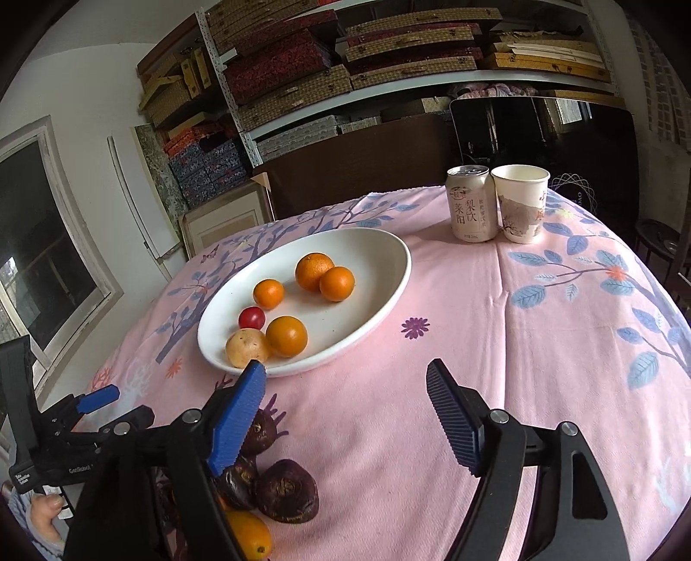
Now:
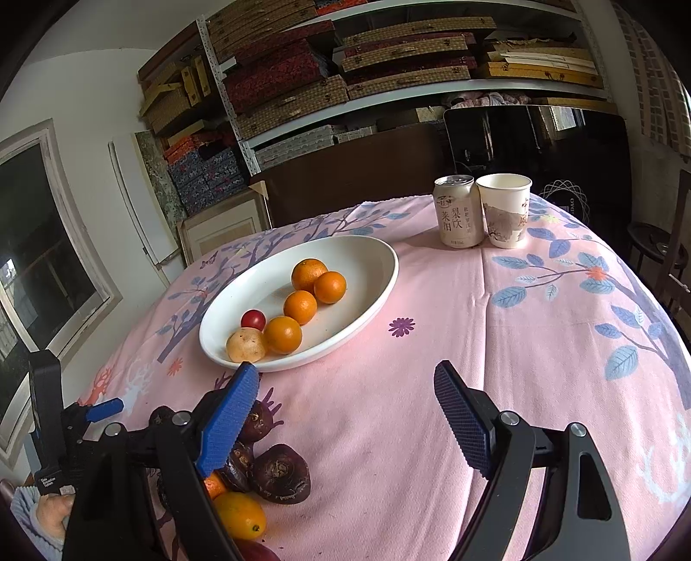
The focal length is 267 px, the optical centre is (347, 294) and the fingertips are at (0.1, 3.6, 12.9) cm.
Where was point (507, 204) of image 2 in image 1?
[524, 197]
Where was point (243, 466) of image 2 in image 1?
[245, 483]
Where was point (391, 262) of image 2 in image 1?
[403, 257]
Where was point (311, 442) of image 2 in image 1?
[318, 456]
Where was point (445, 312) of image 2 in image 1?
[462, 312]
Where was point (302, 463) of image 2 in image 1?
[310, 480]
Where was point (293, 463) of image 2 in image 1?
[299, 481]
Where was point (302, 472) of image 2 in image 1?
[310, 491]
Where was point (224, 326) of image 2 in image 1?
[224, 326]
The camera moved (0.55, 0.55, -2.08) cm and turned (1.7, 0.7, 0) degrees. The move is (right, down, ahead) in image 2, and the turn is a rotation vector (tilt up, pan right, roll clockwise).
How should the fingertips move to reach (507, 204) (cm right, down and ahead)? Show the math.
Same point in image 1: (524, 197)
Lens distortion: too large to triangulate
Depth by eye ≈ 25.3 cm
Right of the camera ≈ 18.4 cm
Down from the camera ≈ -10.3 cm
From the fingertips = (right, down, depth) − fingertips = (18.4, -10.3, 25.3) − (0.1, 3.6, 12.9) = (18.3, -13.9, 12.4) cm
Would closing now pinch that exact spot? no
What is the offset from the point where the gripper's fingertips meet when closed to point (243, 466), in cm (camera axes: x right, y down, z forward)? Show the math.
Same point in image 1: (245, 483)
Lens distortion: too large to triangulate
Depth by eye ≈ 14.5 cm
Right of the camera ≈ -7.2 cm
Down from the camera ≈ 11.9 cm
From the fingertips = (right, down, depth) − fingertips = (-7.2, 11.9, 14.5) − (0.1, 3.6, 12.9) = (-7.3, 8.3, 1.6) cm
Would closing now pinch that exact spot? no
